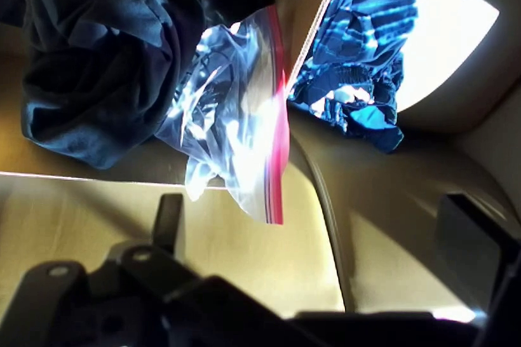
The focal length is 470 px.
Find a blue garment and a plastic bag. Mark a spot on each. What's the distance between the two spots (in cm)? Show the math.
Blue garment: pixel (351, 75), depth: about 91.7 cm
Plastic bag: pixel (224, 126), depth: about 62.8 cm
Difference across the image: about 27.9 cm
Depth difference = 91.7 - 62.8 = 28.9 cm
Straight-line distance = sqrt(difference across the image^2 + depth difference^2) = sqrt(27.9^2 + 28.9^2) = 40.2 cm
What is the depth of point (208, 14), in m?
0.615
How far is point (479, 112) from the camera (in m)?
1.161
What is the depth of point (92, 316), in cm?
11.2
